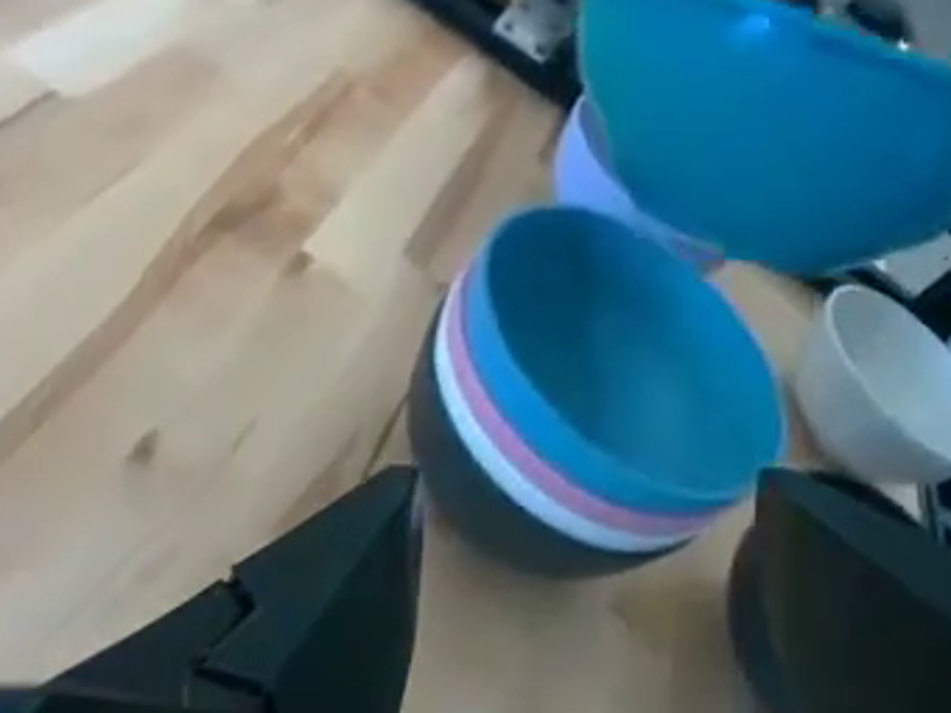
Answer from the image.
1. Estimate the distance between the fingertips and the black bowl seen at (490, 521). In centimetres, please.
25.9 centimeters
